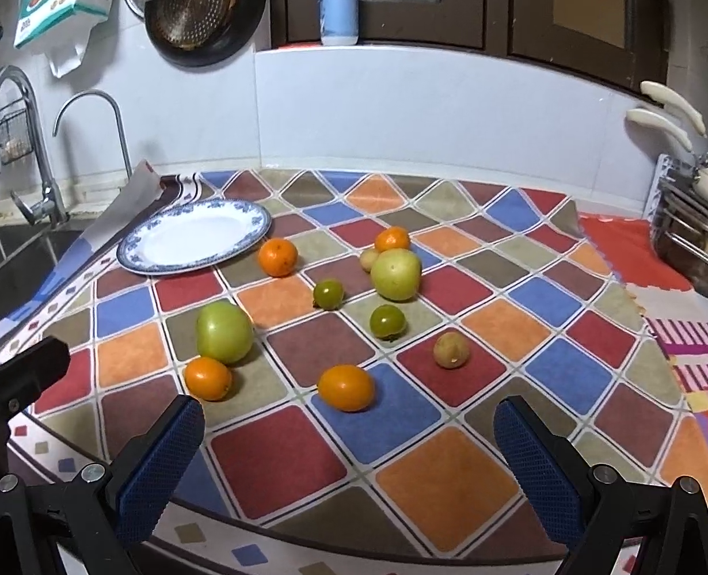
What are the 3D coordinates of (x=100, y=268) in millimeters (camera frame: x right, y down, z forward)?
(-342, -27, 391)

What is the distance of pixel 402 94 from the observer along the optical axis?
482 mm

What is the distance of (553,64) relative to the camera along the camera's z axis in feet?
1.486

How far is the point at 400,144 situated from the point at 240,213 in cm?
27.1

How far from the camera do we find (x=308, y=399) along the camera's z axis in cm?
24.3

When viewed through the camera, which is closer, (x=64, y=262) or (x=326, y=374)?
(x=326, y=374)

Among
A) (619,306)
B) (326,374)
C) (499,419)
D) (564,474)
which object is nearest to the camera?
(564,474)

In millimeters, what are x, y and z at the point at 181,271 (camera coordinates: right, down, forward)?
(-188, -18, 356)

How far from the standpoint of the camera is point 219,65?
1.560 ft

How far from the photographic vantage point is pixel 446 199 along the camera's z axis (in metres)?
0.519

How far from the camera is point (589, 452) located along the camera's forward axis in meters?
0.193

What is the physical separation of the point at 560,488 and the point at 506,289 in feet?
1.045

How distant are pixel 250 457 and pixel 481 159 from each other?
0.525 m

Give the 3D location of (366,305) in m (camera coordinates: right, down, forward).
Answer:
(0.012, 0.017, 0.332)

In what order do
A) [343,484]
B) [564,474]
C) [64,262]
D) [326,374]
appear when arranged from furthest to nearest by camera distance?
[64,262] > [326,374] > [343,484] > [564,474]

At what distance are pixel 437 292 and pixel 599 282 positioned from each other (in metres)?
0.226

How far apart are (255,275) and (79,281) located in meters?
0.254

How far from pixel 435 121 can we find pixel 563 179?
0.798 ft

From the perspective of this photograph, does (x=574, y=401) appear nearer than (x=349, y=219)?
Yes

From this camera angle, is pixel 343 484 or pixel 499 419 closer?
pixel 499 419

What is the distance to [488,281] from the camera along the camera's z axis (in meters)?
0.368

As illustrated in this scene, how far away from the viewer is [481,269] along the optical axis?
0.387 meters

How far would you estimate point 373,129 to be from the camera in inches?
20.48
